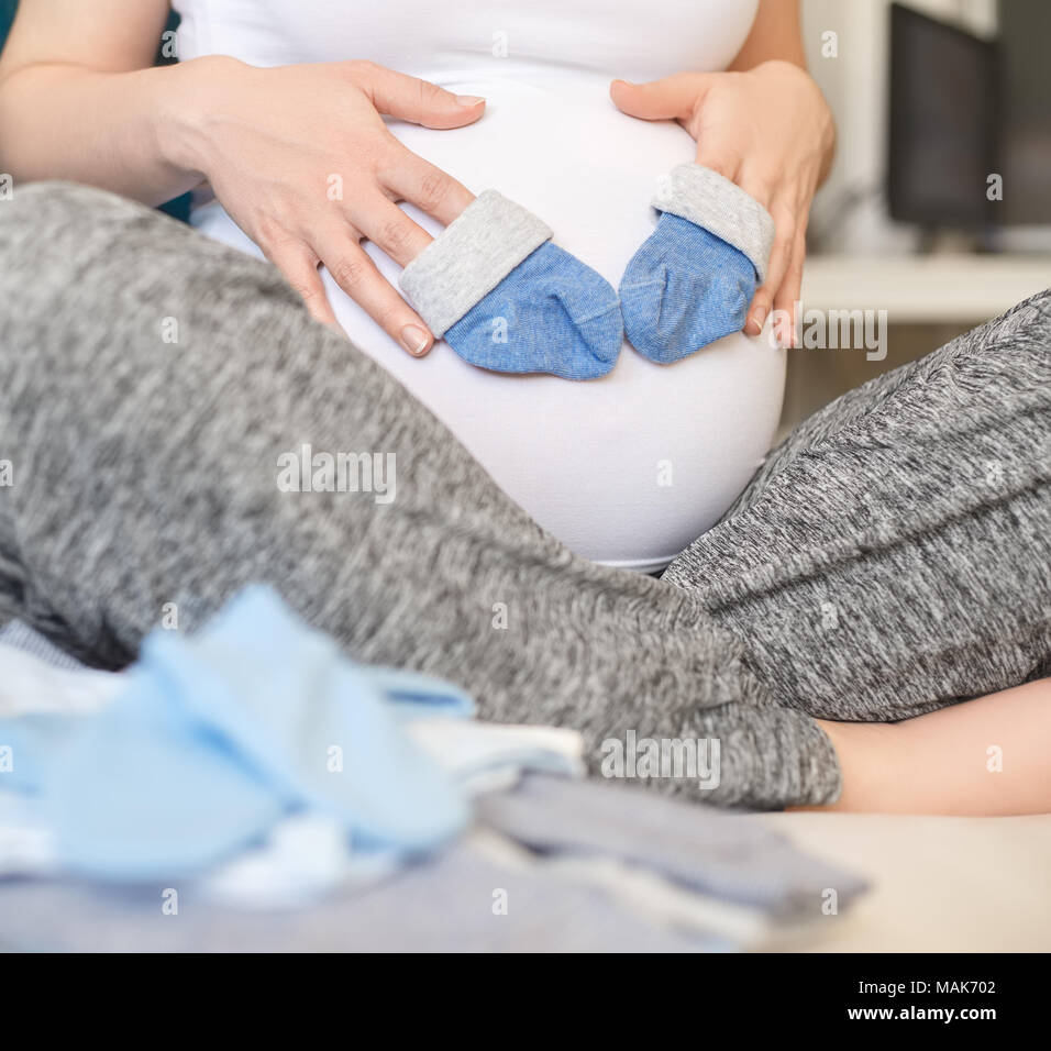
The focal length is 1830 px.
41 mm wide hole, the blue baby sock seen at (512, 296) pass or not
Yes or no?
No.
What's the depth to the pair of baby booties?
760 mm.
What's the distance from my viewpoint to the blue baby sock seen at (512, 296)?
757 mm.
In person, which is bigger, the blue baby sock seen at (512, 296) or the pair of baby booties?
The pair of baby booties.
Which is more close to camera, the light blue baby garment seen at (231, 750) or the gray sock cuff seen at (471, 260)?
The light blue baby garment.
